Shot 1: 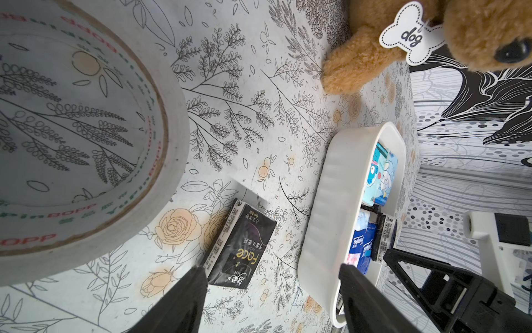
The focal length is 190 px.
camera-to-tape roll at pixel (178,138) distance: 0.090 m
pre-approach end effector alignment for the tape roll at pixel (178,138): 0.044 m left and 0.059 m up
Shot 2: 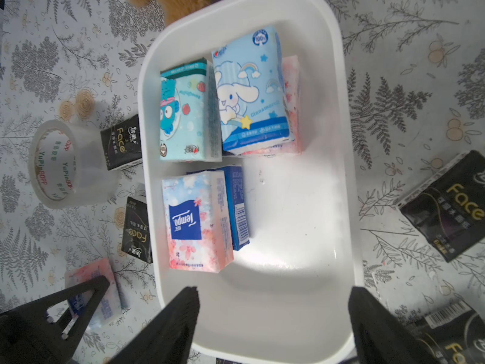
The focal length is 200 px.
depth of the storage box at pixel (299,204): 0.195 m
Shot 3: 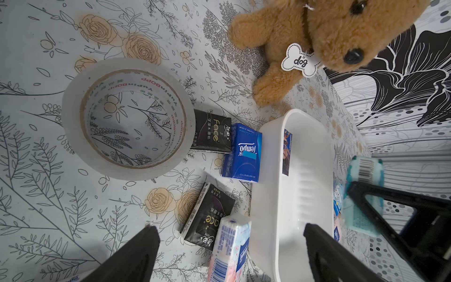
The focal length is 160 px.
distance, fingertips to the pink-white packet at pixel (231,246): 0.099 m
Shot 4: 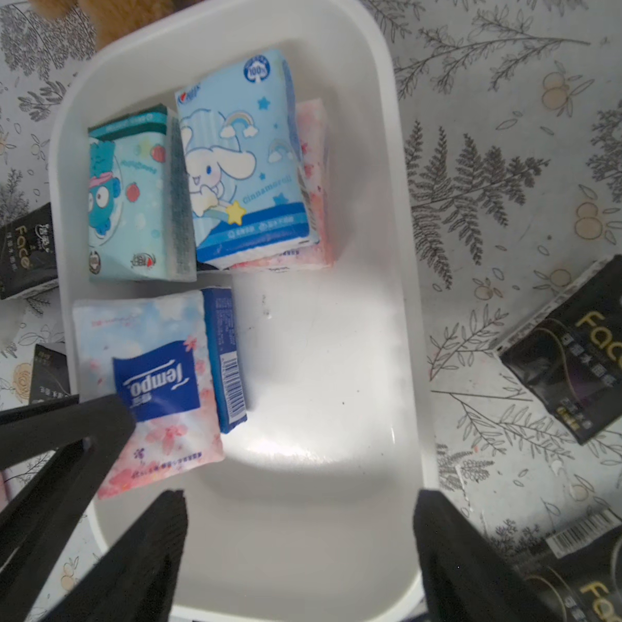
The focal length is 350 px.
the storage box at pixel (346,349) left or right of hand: Right
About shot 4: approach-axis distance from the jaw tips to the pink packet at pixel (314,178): 0.112 m
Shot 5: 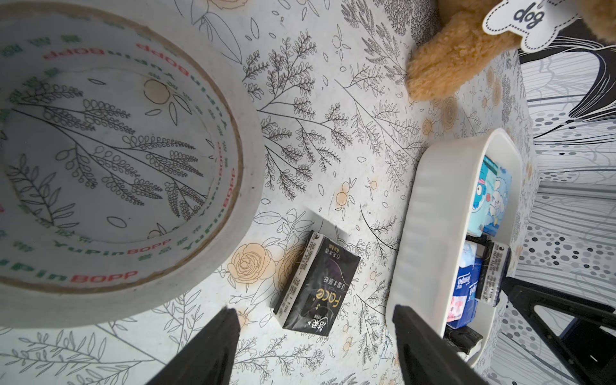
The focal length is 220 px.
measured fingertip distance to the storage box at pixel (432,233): 0.167 m
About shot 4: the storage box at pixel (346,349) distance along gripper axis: 0.102 m
